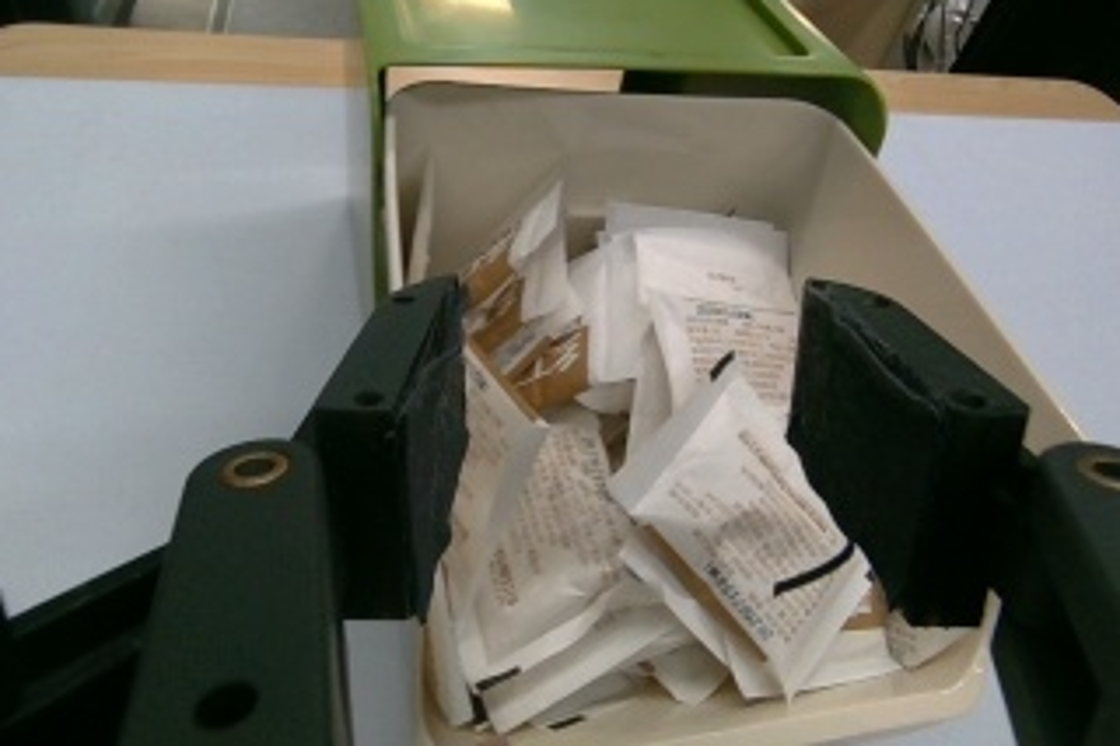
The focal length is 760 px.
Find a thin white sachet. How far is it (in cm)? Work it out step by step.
Location: (708, 488)
Edge pixels: (669, 425), (839, 629)
Apparent span = √((839 − 669)² + (629 − 425)²) = 266 px
True span ≈ 6.5 cm
Distance = focal length × true span / apparent span = 760 × 6.5 / 266 = 18.6 cm
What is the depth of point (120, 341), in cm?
26.7
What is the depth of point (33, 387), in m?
0.25
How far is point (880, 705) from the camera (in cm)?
16.6
